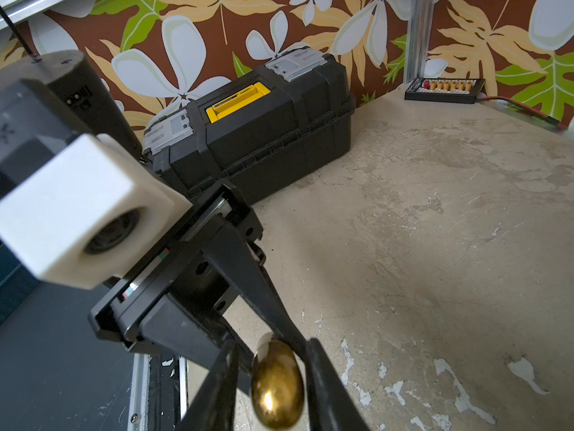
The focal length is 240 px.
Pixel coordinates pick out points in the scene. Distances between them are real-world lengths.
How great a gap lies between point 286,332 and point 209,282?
0.06 metres

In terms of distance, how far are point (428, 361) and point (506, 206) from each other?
25.5 cm

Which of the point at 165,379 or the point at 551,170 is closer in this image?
the point at 165,379

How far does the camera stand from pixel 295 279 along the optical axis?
398 mm

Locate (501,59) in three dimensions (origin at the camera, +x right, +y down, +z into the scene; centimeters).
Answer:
(43.2, -29.4, 52.3)

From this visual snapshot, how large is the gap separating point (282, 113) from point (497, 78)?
1.562 ft

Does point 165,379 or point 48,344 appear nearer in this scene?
point 165,379

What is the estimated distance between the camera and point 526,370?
0.27 metres

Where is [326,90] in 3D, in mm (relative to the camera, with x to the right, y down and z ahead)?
(68, -208, 439)

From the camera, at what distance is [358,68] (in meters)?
0.66

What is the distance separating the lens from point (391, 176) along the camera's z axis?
1.590ft

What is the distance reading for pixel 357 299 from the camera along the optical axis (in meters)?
0.35

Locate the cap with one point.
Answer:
[277,388]

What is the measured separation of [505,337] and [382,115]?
47.9cm

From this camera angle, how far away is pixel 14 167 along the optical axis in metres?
0.05

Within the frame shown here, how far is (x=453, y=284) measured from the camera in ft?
1.11

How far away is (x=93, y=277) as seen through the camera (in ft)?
0.23

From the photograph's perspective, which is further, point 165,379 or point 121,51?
point 121,51
